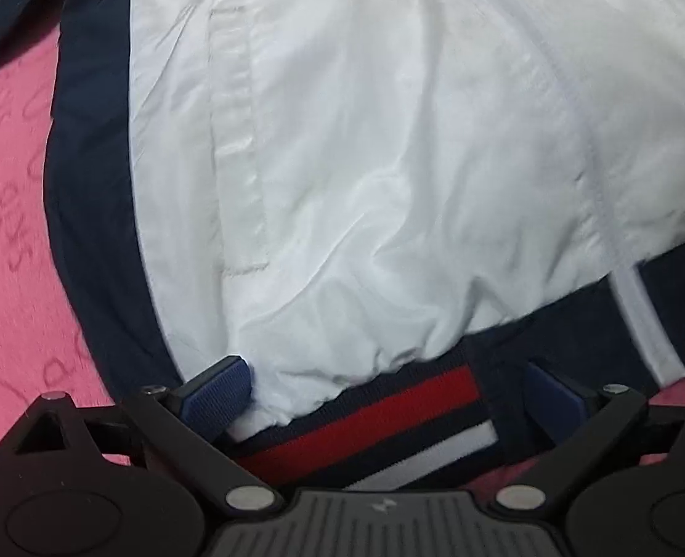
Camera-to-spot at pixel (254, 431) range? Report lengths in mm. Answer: 145 millimetres
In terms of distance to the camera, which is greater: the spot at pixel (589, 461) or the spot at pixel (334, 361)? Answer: the spot at pixel (334, 361)
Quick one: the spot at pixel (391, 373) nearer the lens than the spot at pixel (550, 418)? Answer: no
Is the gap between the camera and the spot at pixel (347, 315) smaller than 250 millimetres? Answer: yes
